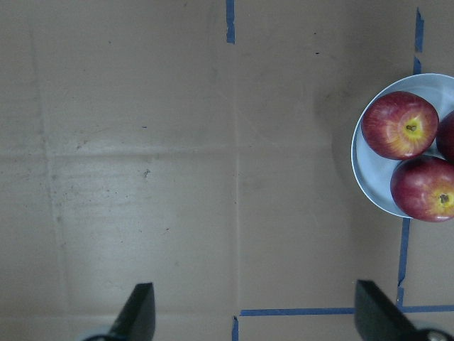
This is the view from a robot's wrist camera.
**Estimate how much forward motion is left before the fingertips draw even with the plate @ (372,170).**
11.1 inches

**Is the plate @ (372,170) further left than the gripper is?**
no

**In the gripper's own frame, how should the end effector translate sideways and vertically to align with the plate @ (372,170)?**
right by 6.9 inches, up by 1.2 inches

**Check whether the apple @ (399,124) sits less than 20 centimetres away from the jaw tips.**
no

